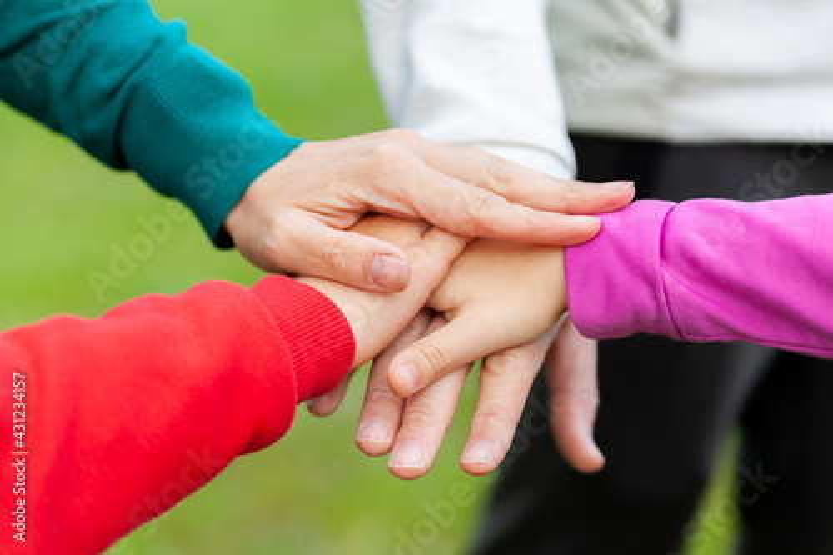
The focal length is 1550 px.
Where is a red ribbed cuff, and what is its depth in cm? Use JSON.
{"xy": [309, 334], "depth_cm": 74.4}
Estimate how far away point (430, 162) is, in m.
0.82
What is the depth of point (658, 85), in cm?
88.9
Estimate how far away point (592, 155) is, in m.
0.95
